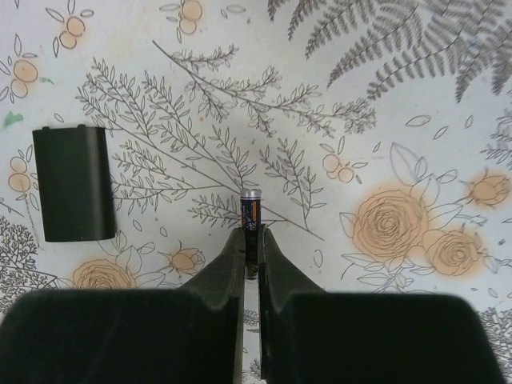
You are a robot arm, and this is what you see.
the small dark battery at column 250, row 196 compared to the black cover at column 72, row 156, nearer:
small dark battery
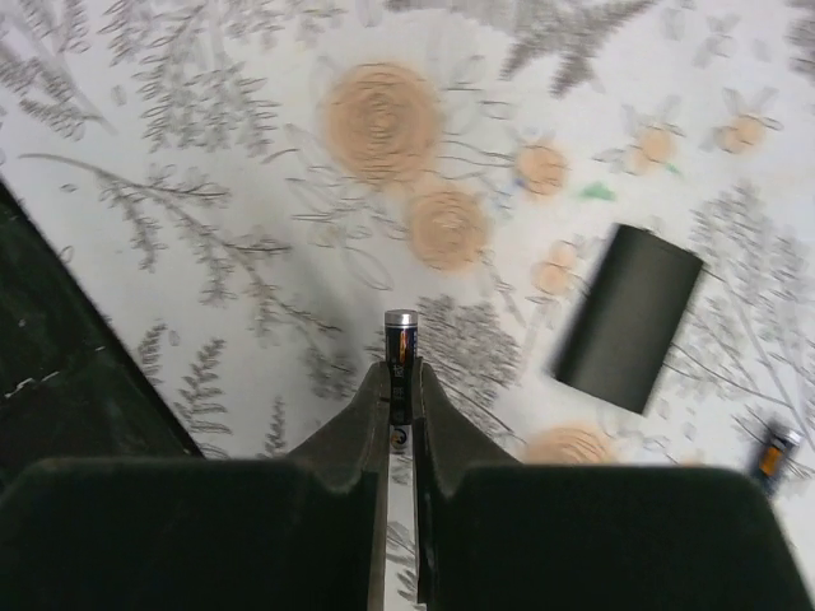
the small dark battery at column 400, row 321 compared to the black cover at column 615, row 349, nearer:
small dark battery
